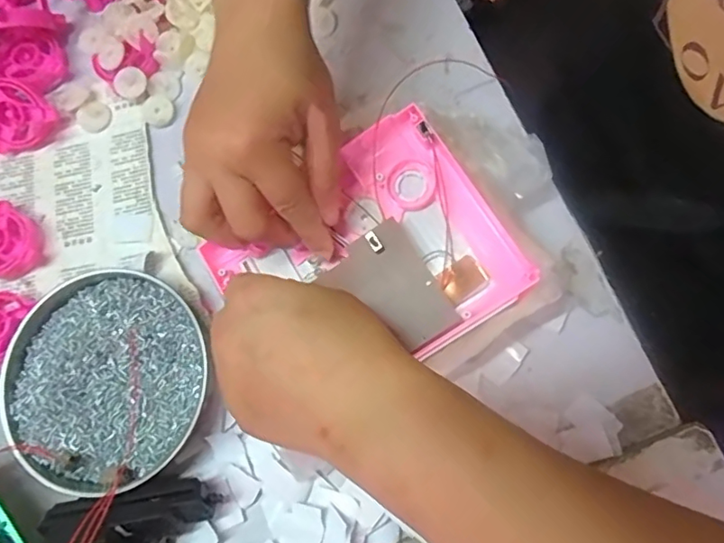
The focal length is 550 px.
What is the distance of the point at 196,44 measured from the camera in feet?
1.344

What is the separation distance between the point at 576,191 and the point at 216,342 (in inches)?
11.44

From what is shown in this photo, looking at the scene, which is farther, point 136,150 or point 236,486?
point 136,150

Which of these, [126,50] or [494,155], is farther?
[126,50]

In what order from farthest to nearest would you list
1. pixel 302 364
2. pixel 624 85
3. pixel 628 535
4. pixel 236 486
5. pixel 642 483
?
pixel 624 85
pixel 236 486
pixel 642 483
pixel 302 364
pixel 628 535

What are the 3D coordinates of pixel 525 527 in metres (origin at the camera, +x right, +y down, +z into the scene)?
(0.057, 0.089, 0.189)

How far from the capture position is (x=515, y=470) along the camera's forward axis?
19.7 centimetres

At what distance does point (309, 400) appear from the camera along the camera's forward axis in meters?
0.232

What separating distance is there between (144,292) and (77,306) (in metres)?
0.048

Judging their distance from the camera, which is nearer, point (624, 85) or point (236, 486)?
point (236, 486)

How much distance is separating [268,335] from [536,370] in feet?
0.584

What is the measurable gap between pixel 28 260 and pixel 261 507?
23.3 centimetres

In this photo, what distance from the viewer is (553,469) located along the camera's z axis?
197 mm

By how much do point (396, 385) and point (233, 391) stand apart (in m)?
0.081

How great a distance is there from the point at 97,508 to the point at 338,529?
0.453 ft

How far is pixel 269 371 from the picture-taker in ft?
0.797

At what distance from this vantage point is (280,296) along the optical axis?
25.1cm

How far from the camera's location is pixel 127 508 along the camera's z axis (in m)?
0.326

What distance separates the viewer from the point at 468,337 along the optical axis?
1.009 feet

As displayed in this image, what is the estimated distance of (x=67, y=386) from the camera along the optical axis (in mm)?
353

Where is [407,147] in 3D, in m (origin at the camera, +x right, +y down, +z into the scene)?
(0.029, -0.076, 0.339)

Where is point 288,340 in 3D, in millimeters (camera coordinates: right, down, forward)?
(-32, 30, 240)

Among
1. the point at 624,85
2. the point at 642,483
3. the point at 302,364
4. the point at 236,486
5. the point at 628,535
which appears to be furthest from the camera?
the point at 624,85
